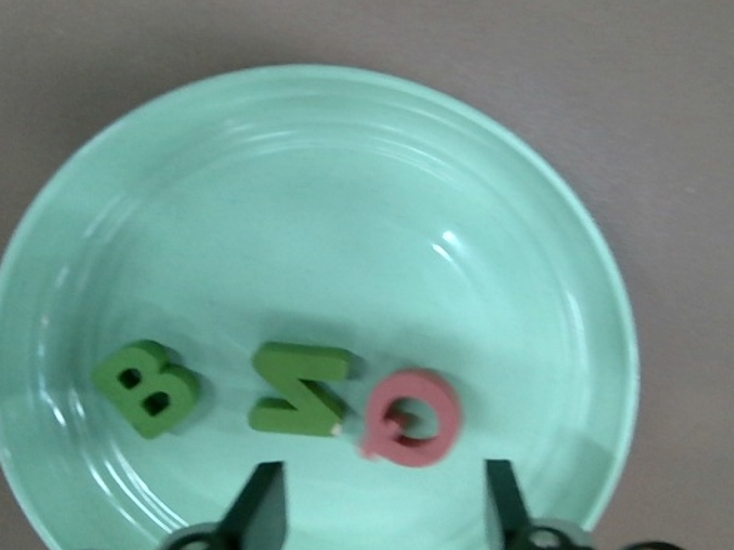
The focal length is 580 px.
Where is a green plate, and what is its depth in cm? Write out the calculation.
Pixel: (315, 205)
Edges: (15, 235), (622, 463)
Span in the image = √((622 − 15)² + (463 − 235)²) = 648 px
Physical span ≈ 19.3 cm
Distance = focal length × physical span ÷ span in the image = 580 × 19.3 ÷ 648 = 17.3 cm
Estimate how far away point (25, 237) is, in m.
0.16
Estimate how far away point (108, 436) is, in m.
0.19
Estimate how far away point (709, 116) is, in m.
0.19
